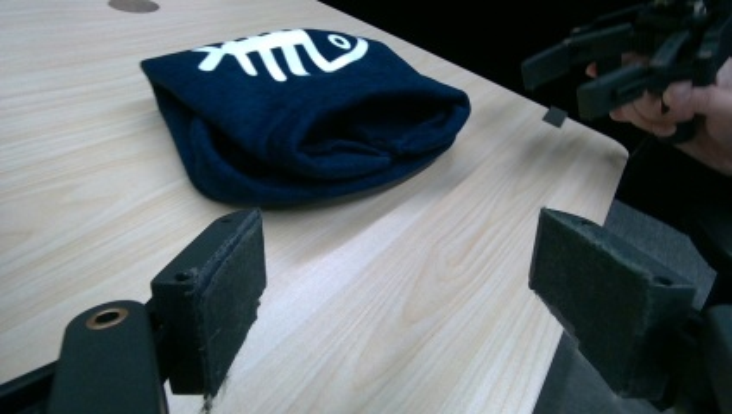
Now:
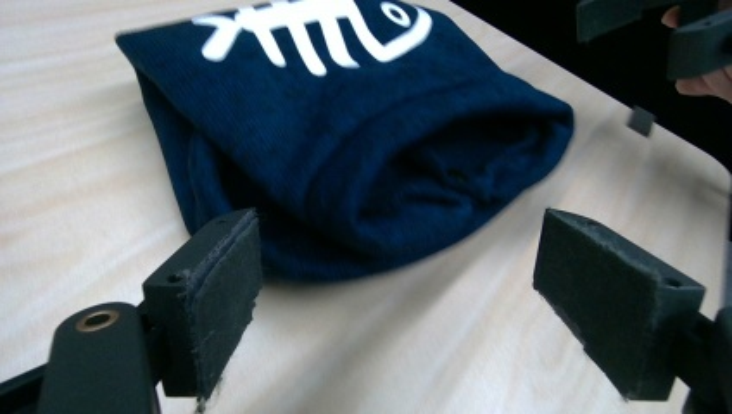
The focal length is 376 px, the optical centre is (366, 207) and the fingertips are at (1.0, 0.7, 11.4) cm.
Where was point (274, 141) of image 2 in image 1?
[247, 115]
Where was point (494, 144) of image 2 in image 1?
[412, 122]
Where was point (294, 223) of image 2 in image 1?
[262, 167]
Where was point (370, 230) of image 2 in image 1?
[306, 157]
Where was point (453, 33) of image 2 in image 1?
[385, 53]
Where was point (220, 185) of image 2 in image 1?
[211, 144]
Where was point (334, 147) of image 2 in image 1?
[285, 115]
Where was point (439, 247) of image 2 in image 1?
[367, 185]
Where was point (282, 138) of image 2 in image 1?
[252, 114]
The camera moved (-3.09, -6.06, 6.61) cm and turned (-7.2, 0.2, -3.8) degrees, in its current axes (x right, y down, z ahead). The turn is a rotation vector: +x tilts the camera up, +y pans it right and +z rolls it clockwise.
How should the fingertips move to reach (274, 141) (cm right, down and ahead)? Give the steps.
In image 1: (247, 115)
Lens distortion: small
With the camera's turn undone = (247, 115) rotated by (7.2, -0.2, 3.8) degrees = (249, 55)
Shift in y = 55 − 141 = -86 px
Pixels from centre = 55 − 207 = -152 px
Depth = (focal length × move down − pixels from centre × move ahead) / shift = (376 × (-6.06) − (-152) × 6.61) / (-86) = (-2278.56 − (-1004.72)) / (-86) = -1273.84 / (-86) = 14.8 cm
Right of the camera = (x − centre x) × depth / focal length = (274 − 366) × 14.8 / 376 = -3.6 cm
Down from the camera = (y − centre y) × depth / focal length = (141 − 207) × 14.8 / 376 = -2.6 cm
Offset = (right, down, depth) − fingertips = (-3.6, -2.6, 14.8) − (1.0, 0.7, 11.4) = (-4.6, -3.3, 3.4) cm
Between the fingers? no
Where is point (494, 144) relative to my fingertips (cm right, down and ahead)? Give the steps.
In image 1: (412, 122)
Lens distortion: small
With the camera's turn undone = (412, 122) rotated by (7.2, -0.2, 3.8) degrees = (420, 74)
Shift in x = 420 − 494 = -74 px
Pixels from centre = 420 − 366 = 54 px
Depth = (focal length × move right − pixels from centre × move ahead) / shift = (376 × (-3.09) − 54 × 6.61) / (-74) = (-1161.84 − 356.94) / (-74) = -1518.78 / (-74) = 20.5 cm
Right of the camera = (x − centre x) × depth / focal length = (494 − 366) × 20.5 / 376 = 7.0 cm
Down from the camera = (y − centre y) × depth / focal length = (144 − 207) × 20.5 / 376 = -3.4 cm
Offset = (right, down, depth) − fingertips = (7.0, -3.4, 20.5) − (1.0, 0.7, 11.4) = (6.0, -4.1, 9.1) cm
Between the fingers? no
